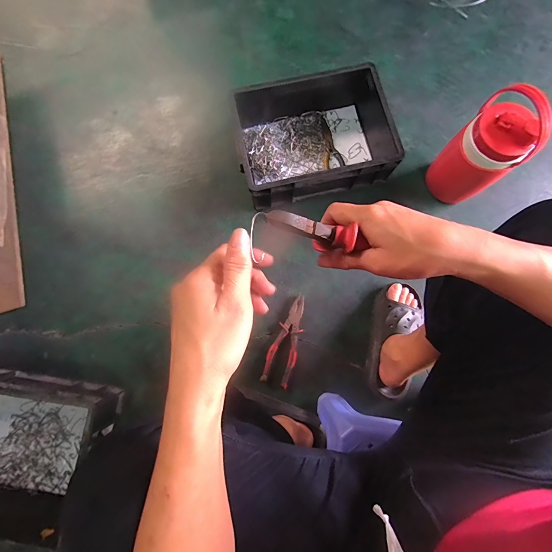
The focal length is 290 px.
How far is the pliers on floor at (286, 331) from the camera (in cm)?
64.4
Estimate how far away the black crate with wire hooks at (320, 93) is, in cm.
70.1
